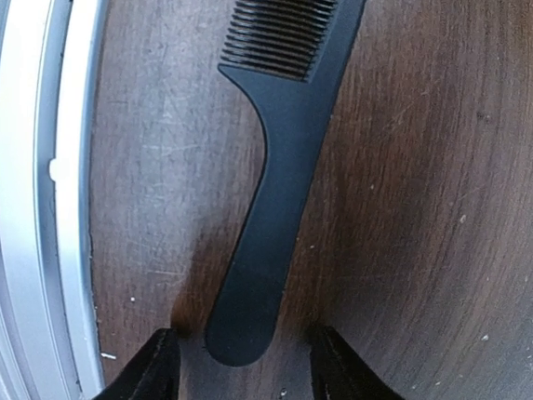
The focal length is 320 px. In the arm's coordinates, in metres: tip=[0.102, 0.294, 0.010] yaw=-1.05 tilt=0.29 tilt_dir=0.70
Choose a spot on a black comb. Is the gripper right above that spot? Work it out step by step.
Black comb: pixel (300, 2)
Spot straight below the gripper: (245, 339)
Offset right in the image: about 0.018 m
Offset up in the image: about 0.102 m
Image right, in the arm's axes = (cos(yaw), sin(yaw)) = (cos(-1.05), sin(-1.05)) = (0.498, -0.867)
Image up, in the arm's axes = (-sin(yaw), cos(yaw)) = (0.867, 0.498)
Move = offset right * image right + offset up * image up = 0.018 * (0.498, -0.867) + 0.102 * (0.867, 0.498) = (0.097, 0.035) m
New position = tip + move = (0.102, 0.294) + (0.097, 0.035) = (0.199, 0.329) m
Length of the move = sqrt(0.097^2 + 0.035^2) = 0.103 m
Lined up (within 0.02 m)? 0.103 >= 0.02, so no
